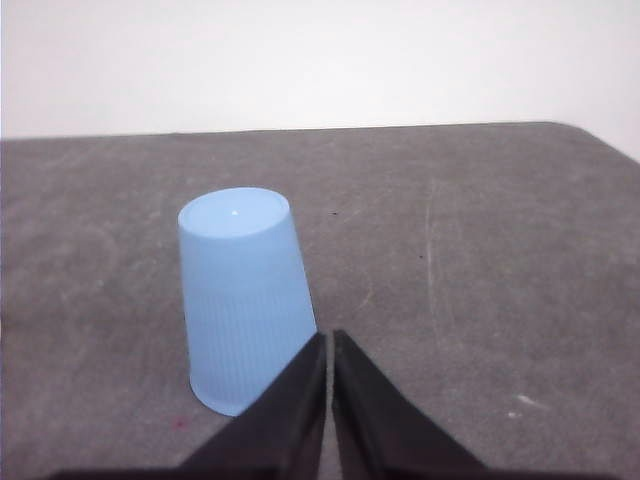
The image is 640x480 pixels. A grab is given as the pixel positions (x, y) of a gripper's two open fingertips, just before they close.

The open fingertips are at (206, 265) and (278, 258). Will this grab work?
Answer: No

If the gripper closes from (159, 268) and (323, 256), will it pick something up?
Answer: Yes

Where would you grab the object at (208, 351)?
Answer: [[159, 279], [319, 253]]

